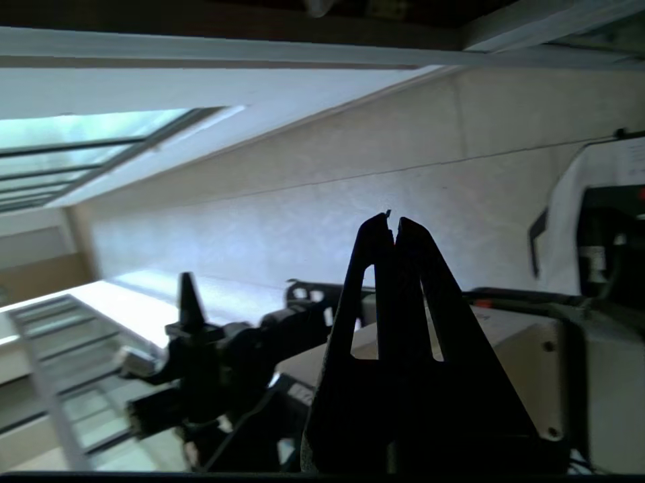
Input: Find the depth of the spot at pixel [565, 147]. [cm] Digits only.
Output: 122.2
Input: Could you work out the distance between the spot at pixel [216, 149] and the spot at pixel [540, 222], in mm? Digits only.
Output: 2274
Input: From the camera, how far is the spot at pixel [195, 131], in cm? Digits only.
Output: 202.1
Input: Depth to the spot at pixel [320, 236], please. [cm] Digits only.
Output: 231.8
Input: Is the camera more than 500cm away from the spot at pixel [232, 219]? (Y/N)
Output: N
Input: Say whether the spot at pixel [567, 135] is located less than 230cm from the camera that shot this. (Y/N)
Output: Y
